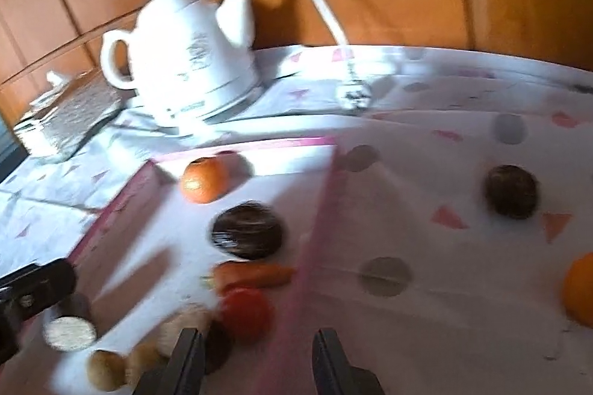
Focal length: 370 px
### The red tomato: how wide, in millimeters?
27 millimetres

### In the actual world, the dark round fruit at <511, 192> is how far from the patterned cloth at <437, 295>, in millimeters?
89 millimetres

